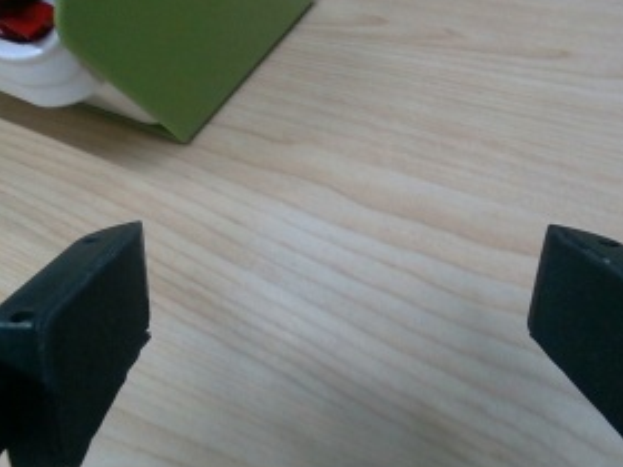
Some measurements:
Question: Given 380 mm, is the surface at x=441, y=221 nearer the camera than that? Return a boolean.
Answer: true

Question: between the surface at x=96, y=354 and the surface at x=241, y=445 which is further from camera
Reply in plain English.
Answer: The surface at x=241, y=445 sits farther back.

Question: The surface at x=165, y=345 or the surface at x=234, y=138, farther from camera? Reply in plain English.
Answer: The surface at x=234, y=138 is more distant.

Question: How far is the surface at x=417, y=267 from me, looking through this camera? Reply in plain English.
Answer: The depth is 155 mm.

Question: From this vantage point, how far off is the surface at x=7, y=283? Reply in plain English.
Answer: Estimated at 162 mm.

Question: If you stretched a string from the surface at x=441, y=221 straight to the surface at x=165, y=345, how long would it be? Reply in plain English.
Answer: I'd say 98 mm.

